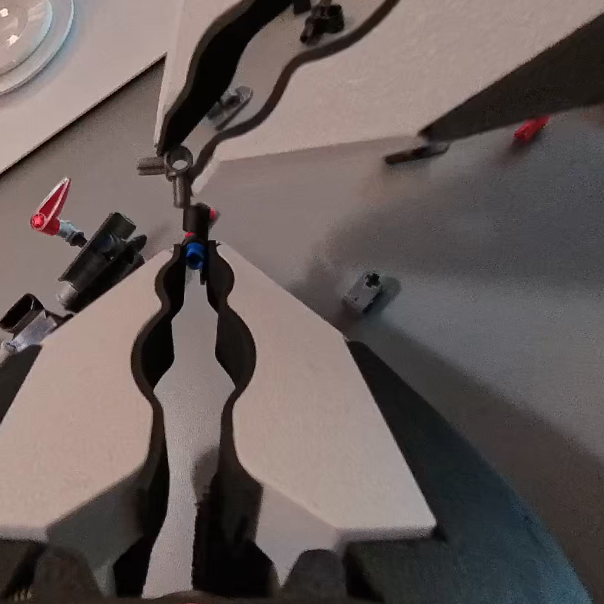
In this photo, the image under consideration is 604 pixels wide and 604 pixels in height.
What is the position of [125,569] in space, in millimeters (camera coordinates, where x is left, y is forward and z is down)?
(58, 149, 87)

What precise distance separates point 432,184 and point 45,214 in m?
0.14

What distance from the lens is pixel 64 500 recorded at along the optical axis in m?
0.06

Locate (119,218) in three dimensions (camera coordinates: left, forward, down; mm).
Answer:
(65, 161, -29)

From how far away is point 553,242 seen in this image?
172mm

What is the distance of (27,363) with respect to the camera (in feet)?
0.26

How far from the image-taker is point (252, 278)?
0.12 meters

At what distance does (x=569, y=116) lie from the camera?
7.35 inches

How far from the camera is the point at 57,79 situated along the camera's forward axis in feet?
0.76

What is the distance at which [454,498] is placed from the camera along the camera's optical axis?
0.07m

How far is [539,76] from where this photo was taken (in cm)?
7.8

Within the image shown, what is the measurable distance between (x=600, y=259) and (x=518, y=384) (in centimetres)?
4.5

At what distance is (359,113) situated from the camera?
9.1 cm

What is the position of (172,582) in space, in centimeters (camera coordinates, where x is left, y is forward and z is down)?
(4.2, 14.8, 8.8)

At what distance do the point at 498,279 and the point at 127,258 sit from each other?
0.12 metres
